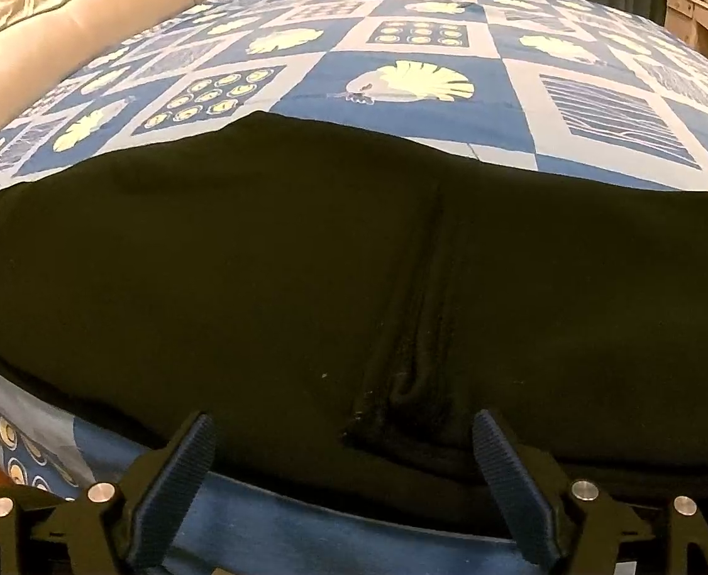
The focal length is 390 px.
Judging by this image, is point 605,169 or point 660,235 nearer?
point 660,235

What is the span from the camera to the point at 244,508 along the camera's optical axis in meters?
0.125

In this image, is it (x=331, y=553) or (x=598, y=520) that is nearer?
(x=598, y=520)

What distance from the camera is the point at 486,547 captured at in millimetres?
106

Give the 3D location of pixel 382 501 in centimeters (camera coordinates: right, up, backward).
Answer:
(1.0, -6.8, -11.0)

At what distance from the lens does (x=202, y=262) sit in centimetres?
18.6

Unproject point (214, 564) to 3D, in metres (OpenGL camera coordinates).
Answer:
(-0.055, -0.109, -0.117)

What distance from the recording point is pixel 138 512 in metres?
0.060

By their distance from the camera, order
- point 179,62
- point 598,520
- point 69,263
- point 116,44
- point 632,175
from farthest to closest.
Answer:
point 116,44, point 179,62, point 632,175, point 69,263, point 598,520

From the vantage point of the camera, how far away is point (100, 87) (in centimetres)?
60.0

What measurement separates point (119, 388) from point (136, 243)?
0.095m

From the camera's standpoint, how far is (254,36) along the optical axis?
60.3cm

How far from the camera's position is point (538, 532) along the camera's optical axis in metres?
0.062

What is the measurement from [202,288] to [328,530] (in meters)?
0.121

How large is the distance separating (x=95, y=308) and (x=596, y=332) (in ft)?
0.752

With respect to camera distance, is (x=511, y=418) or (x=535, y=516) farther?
(x=511, y=418)

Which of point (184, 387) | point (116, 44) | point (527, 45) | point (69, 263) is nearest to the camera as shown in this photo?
point (184, 387)

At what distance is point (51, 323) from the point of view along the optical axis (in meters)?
0.165

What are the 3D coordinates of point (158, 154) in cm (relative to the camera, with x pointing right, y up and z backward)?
(-14.9, 10.5, -26.1)

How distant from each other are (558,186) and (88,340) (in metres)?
0.245

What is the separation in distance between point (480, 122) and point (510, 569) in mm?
298

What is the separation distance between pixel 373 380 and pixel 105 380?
117 millimetres

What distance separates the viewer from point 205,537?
0.120 meters
